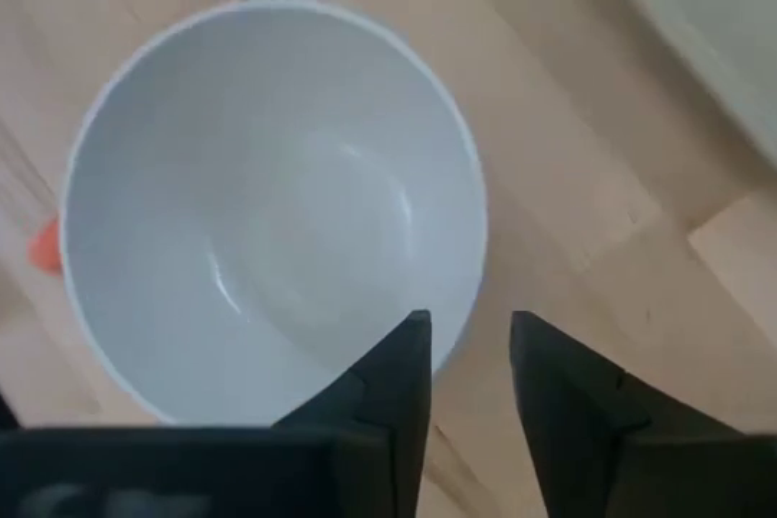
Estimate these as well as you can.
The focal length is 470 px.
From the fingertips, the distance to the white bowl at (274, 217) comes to 135 mm.
